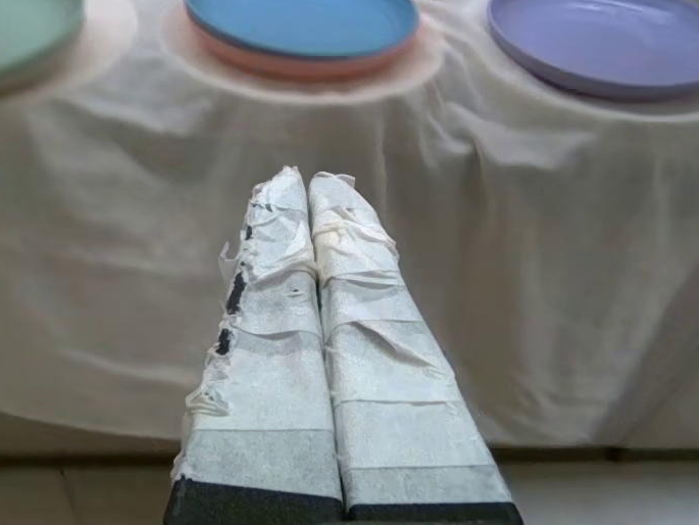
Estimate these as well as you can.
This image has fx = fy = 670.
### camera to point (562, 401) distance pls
The camera is 0.647 m from point (562, 401).

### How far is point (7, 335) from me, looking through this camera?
It's 0.446 m away.

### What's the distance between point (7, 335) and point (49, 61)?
0.199 m or so.

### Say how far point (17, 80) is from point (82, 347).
About 0.194 m, straight-line.

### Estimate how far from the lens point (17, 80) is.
I'd say 0.430 m.

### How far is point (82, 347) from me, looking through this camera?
Somewhere near 0.452 m.

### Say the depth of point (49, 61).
It's about 0.446 m away.

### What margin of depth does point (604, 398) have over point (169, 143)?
Something like 0.195 m.

